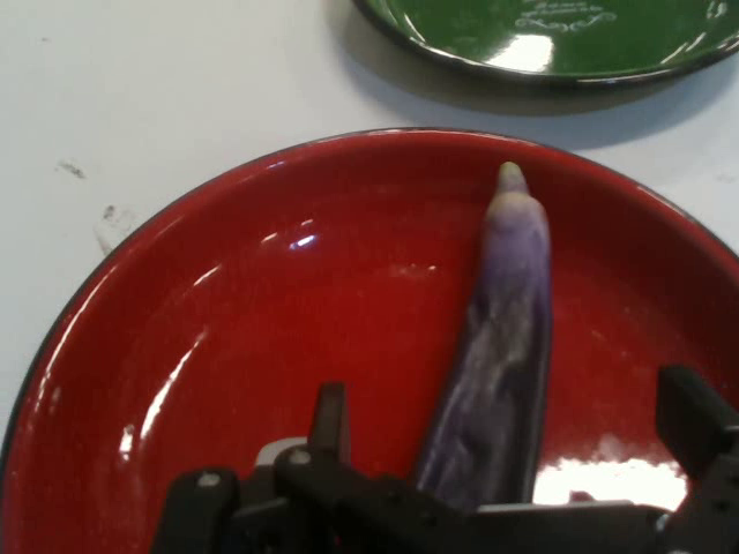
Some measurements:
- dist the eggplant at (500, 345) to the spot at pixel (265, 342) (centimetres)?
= 8.8
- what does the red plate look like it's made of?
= shiny enamelled metal, by the look of it
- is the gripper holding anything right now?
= no, it doesn't look like it's gripping anything yet.
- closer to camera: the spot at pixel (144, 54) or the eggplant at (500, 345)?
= eggplant at (500, 345)
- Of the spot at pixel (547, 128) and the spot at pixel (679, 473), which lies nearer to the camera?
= spot at pixel (679, 473)
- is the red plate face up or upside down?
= face up
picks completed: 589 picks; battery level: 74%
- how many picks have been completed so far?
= 589 picks have been completed so far.
